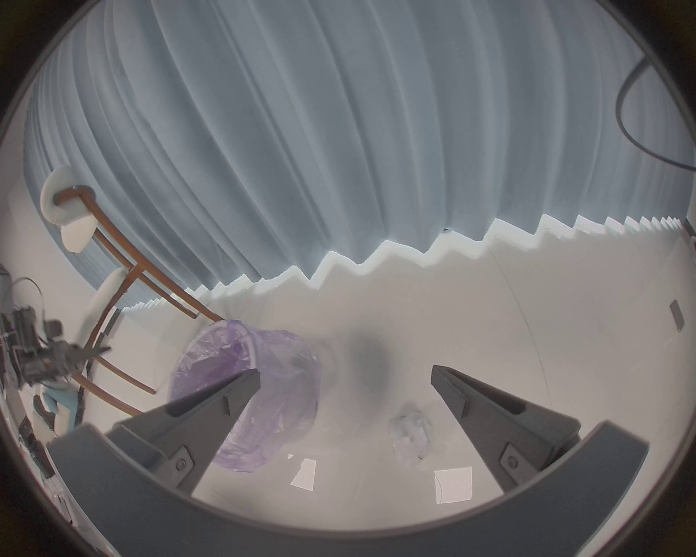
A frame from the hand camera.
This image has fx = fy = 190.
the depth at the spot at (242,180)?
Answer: Looks like 0.384 metres.
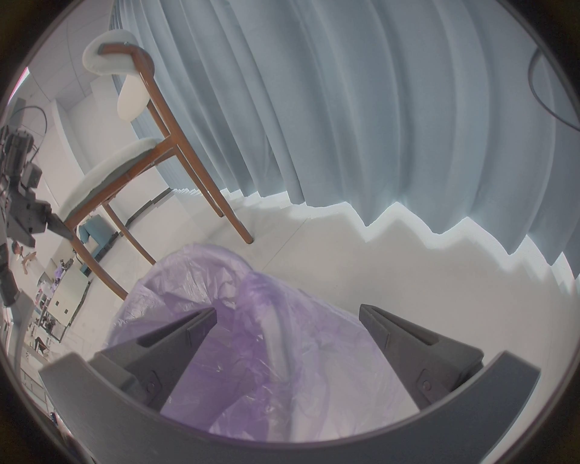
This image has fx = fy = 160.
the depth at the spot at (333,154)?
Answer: Looks like 0.391 metres.
